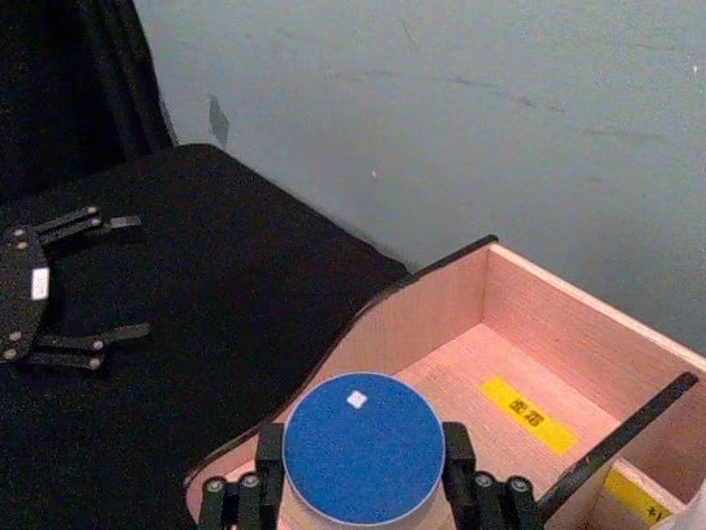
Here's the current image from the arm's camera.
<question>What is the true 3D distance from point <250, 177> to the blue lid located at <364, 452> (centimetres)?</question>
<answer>roughly 55.7 cm</answer>
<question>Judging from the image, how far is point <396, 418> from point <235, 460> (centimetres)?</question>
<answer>roughly 11.0 cm</answer>
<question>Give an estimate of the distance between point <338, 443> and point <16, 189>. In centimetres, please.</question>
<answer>roughly 84.9 cm</answer>
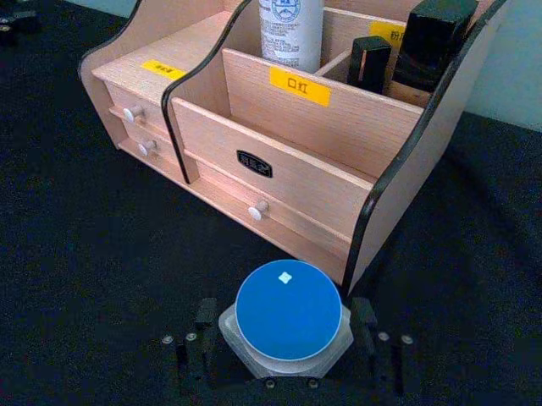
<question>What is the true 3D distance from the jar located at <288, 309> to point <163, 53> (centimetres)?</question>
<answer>roughly 26.3 cm</answer>
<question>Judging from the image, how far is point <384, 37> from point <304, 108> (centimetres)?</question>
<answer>roughly 7.3 cm</answer>
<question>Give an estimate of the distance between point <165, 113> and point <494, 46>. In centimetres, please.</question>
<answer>roughly 31.9 cm</answer>
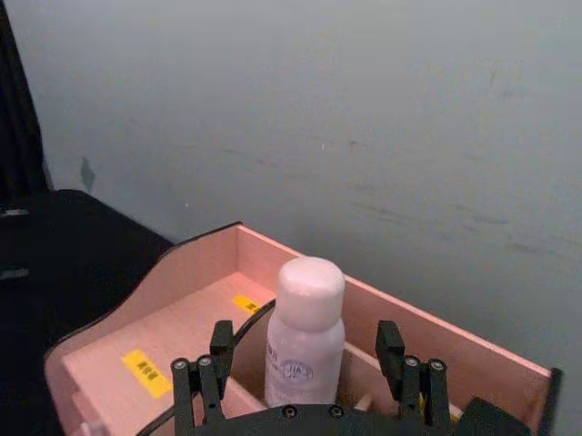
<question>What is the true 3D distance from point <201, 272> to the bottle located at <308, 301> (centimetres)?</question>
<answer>roughly 19.0 cm</answer>
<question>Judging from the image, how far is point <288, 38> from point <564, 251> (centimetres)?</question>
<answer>roughly 30.3 cm</answer>
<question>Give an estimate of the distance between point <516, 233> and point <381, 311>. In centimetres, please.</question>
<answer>roughly 12.5 cm</answer>
